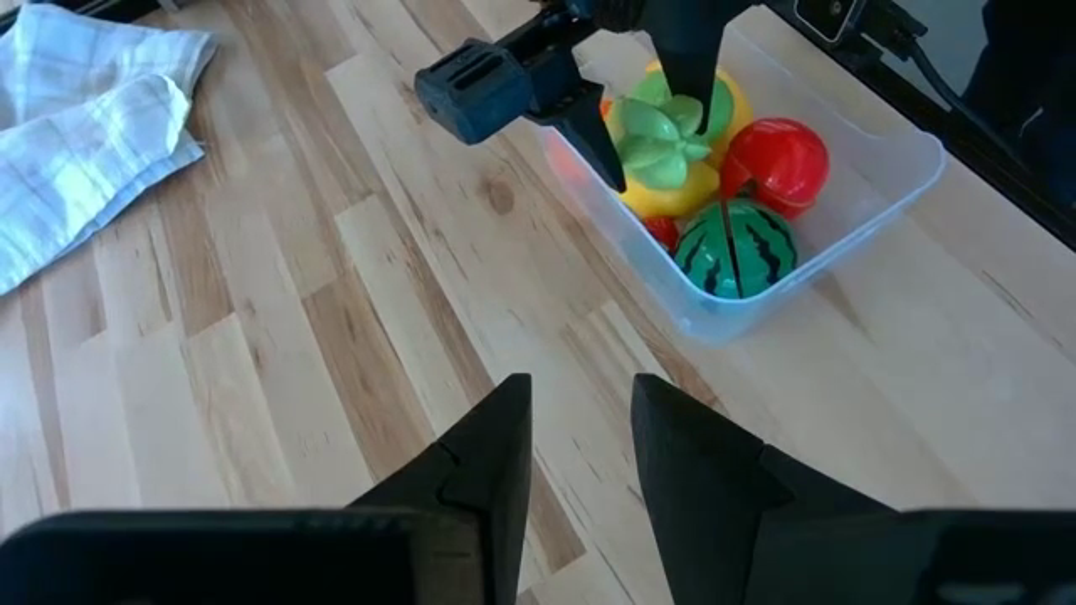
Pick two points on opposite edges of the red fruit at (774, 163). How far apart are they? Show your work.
True size: about 5.4 cm
Opposite edges: (730, 149), (825, 181)
Size in the image = sqrt((825 - 730)^2 + (181 - 149)^2) = 100 px
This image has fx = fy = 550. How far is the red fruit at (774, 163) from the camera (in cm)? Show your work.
Distance = focal length * true size / size in the image = 550 * 5.4 / 100 = 29.7 cm
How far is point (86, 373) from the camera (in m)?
0.37
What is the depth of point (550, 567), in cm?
27.7
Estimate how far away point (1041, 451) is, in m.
0.27
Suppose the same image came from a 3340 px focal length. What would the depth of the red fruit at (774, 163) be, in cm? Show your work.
Distance = focal length * true size / size in the image = 3340 * 5.4 / 100 = 180.4 cm
